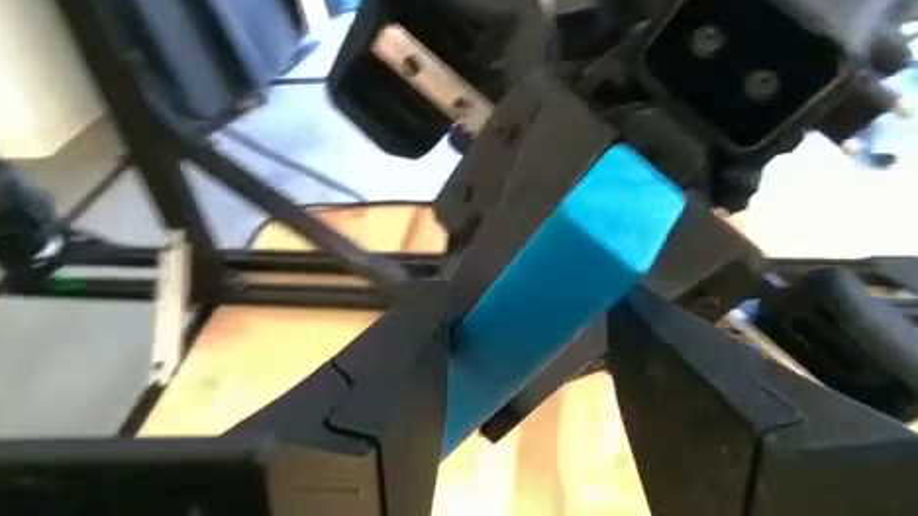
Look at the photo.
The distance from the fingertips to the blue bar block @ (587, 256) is 0.022 meters.
